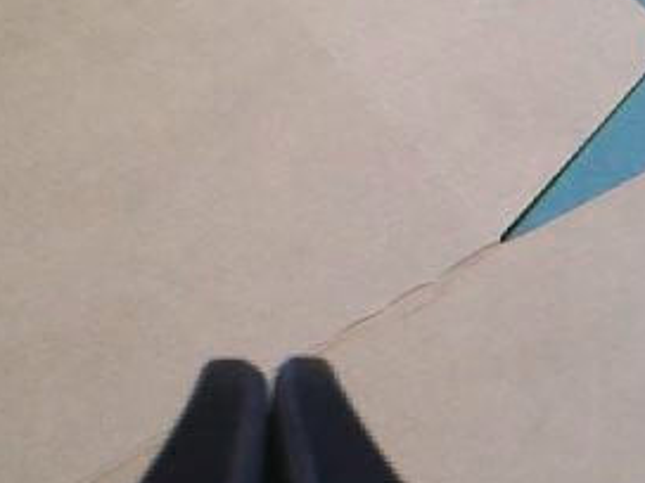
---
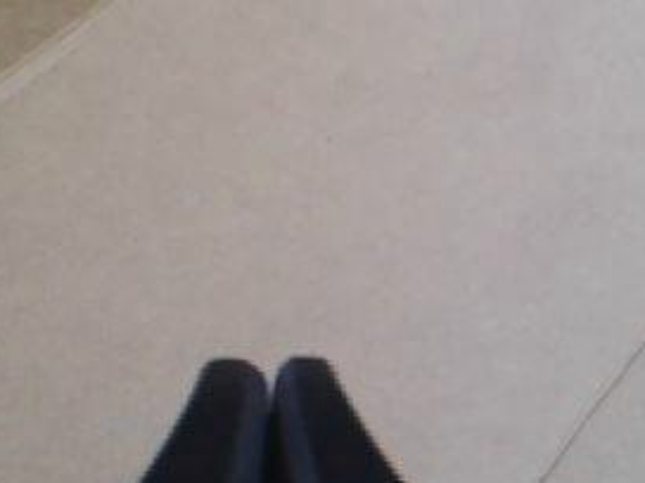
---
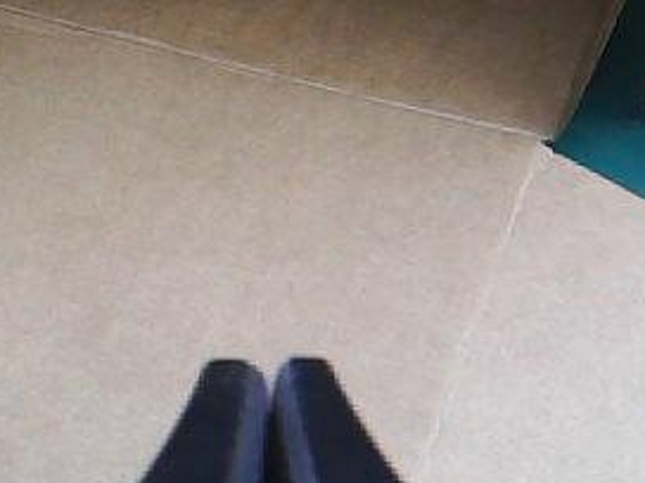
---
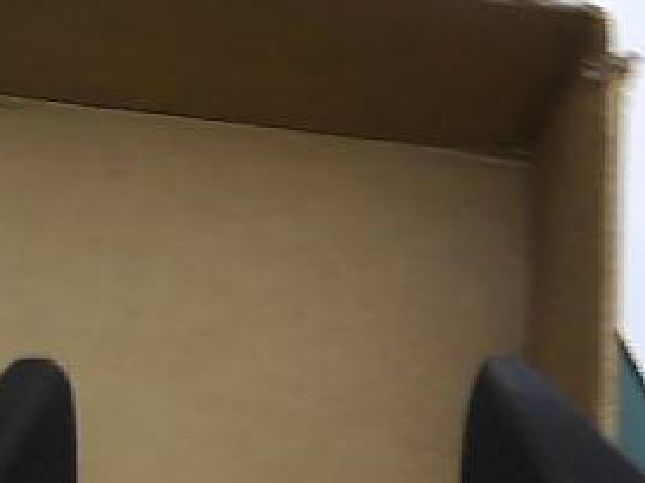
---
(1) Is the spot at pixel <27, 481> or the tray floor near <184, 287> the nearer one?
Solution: spot at pixel <27, 481>
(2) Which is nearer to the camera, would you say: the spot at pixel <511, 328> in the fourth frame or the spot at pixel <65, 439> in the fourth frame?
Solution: spot at pixel <65, 439> in the fourth frame
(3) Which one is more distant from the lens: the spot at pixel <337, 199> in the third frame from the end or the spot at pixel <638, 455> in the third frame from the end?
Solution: spot at pixel <337, 199> in the third frame from the end
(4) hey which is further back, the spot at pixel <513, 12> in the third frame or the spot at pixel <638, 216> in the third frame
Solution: spot at pixel <513, 12> in the third frame
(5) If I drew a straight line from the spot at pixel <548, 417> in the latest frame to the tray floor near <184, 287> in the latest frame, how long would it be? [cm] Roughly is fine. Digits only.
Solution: 27
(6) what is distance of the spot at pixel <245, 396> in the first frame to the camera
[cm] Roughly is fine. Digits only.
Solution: 11
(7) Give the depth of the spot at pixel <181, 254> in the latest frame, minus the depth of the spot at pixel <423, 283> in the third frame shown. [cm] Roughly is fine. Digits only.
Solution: 5
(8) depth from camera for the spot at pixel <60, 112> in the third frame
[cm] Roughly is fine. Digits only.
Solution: 36
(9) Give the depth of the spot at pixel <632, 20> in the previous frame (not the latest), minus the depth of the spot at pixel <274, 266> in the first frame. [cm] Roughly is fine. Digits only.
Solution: 7
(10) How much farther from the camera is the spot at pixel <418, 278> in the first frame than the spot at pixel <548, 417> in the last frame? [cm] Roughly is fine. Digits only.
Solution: 22
